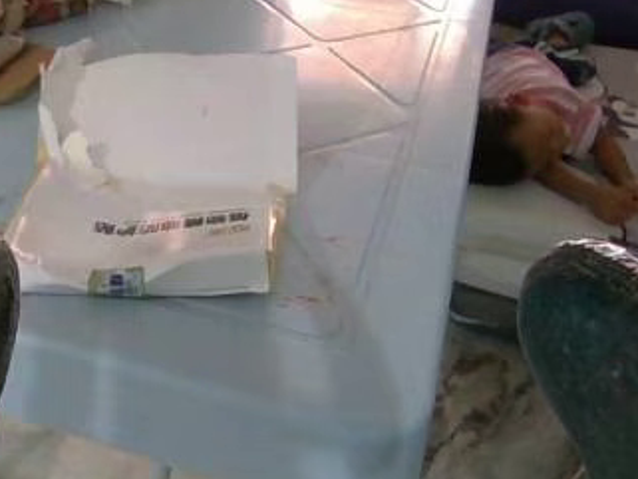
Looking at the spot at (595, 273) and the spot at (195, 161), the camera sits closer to the spot at (595, 273).
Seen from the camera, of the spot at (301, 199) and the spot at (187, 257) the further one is the spot at (301, 199).
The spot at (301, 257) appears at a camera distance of 311mm.
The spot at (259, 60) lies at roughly 382mm from the camera.
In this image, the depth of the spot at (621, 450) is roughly 90mm.
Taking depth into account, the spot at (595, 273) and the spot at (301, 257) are 219mm apart.
